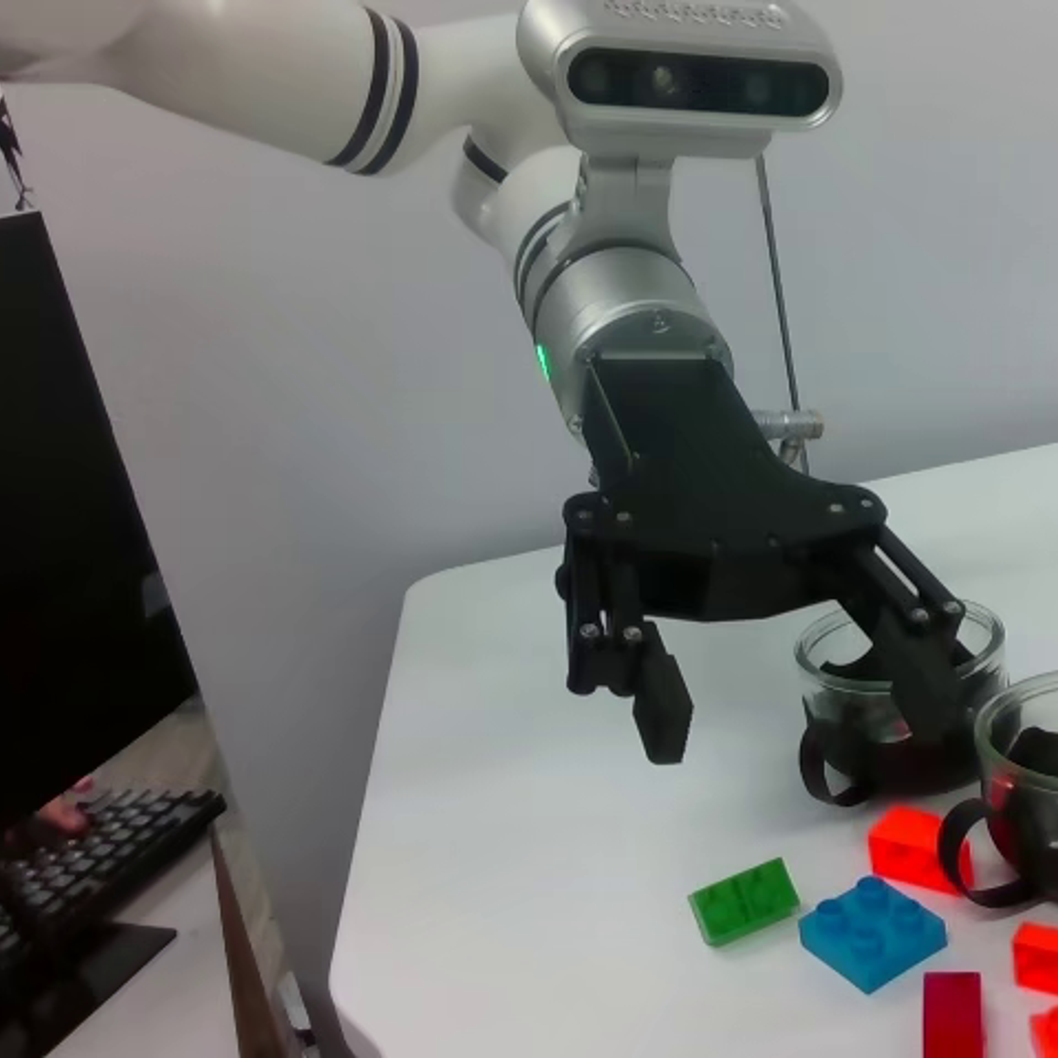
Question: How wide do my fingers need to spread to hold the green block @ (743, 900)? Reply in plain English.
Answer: To fit around the green block @ (743, 900), the fingers should spread 1.8cm.

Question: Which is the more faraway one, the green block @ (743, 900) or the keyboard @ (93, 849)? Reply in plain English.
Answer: Out of the green block @ (743, 900) and the keyboard @ (93, 849), the one further from the camera is the keyboard.

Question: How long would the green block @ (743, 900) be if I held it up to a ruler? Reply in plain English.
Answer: Tip to tip, the green block @ (743, 900) measures about 3.3cm.

